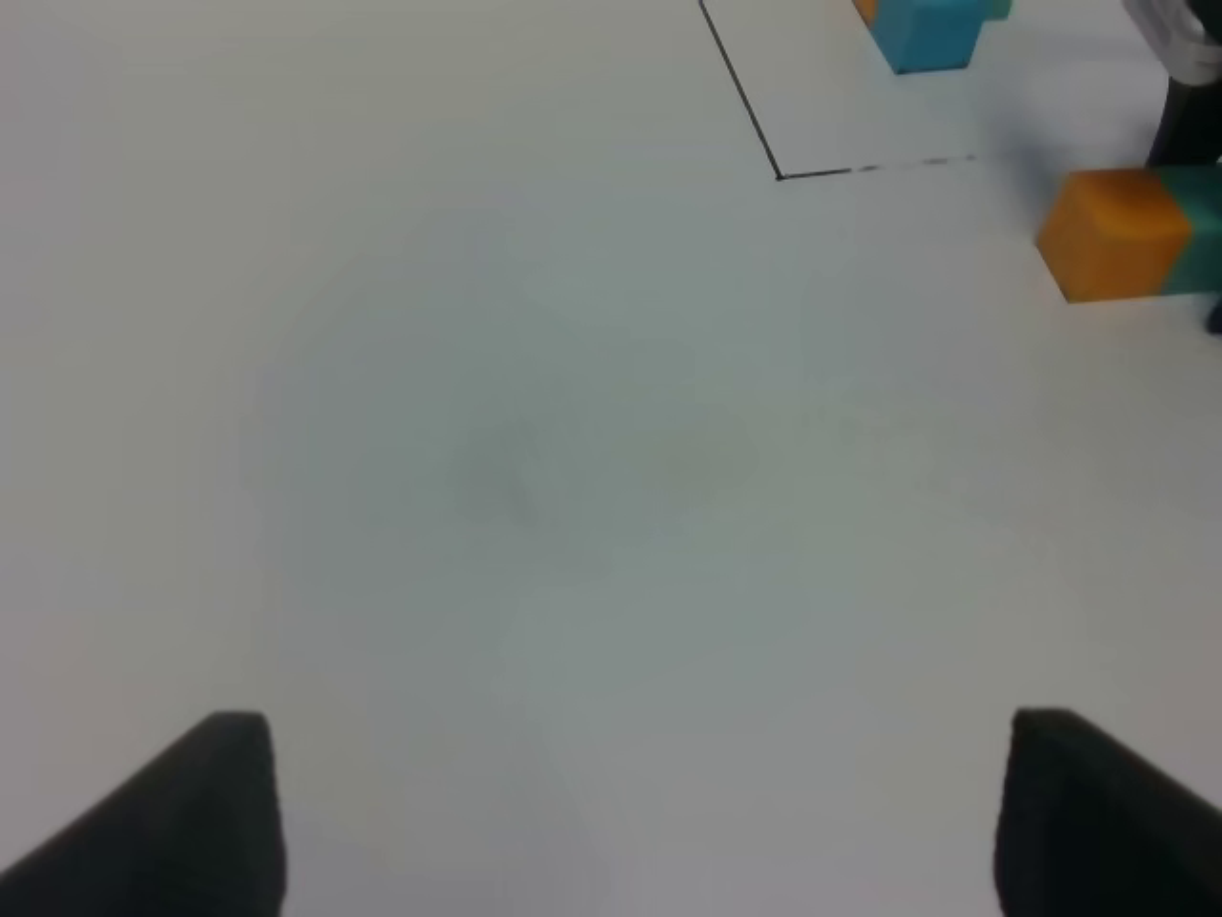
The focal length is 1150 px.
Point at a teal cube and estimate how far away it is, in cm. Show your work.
Location: (923, 37)
Edge pixels: (875, 37), (978, 37)
Apparent size = 978 − 875 = 103 px
Physical size ≈ 5.1 cm
Distance from the camera = focal length × physical size ÷ apparent size = 1150 × 5.1 ÷ 103 = 56.9 cm
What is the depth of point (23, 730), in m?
0.355
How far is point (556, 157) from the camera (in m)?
0.534
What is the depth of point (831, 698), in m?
0.379
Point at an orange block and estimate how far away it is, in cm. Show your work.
Location: (1114, 237)
Edge pixels: (1115, 170), (1115, 298)
Apparent size = 298 − 170 = 128 px
Physical size ≈ 5.3 cm
Distance from the camera = focal length × physical size ÷ apparent size = 1150 × 5.3 ÷ 128 = 47.6 cm
